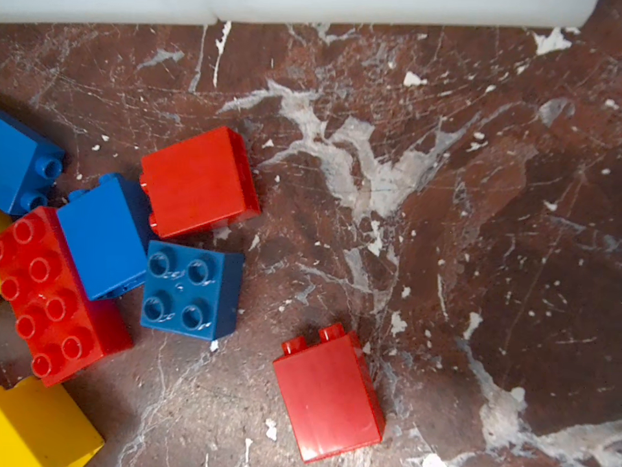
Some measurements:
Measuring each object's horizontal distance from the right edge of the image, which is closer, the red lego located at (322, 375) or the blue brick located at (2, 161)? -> the red lego
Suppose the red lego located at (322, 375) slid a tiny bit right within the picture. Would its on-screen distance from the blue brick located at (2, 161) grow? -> yes
